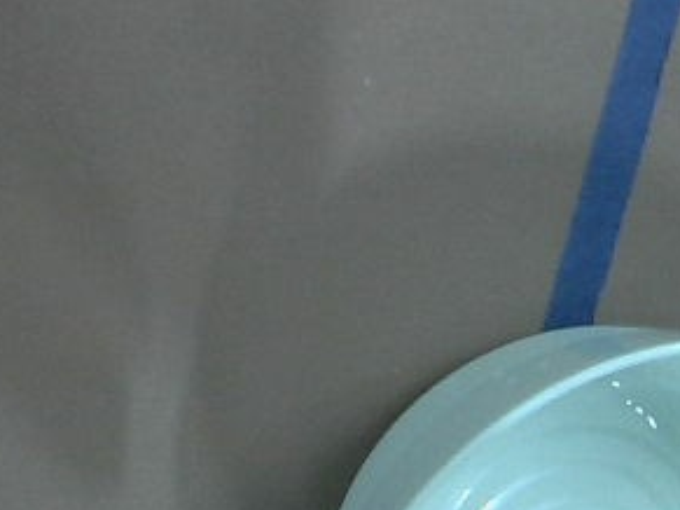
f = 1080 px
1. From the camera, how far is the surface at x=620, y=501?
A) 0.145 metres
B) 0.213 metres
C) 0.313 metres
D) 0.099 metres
B
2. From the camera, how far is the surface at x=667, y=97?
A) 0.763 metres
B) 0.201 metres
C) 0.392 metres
B
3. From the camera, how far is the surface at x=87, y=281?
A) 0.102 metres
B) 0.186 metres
B
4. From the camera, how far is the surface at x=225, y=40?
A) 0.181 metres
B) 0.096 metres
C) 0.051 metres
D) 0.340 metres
A
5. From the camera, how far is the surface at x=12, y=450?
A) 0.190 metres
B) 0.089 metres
A
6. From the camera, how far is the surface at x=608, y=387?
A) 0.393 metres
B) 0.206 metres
B
